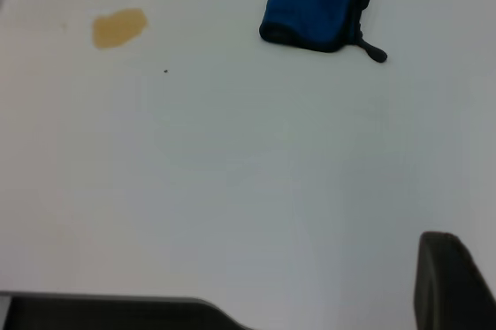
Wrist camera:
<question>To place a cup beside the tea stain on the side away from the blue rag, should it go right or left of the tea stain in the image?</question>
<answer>Left.</answer>
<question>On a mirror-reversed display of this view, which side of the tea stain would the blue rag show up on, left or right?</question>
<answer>Left.</answer>
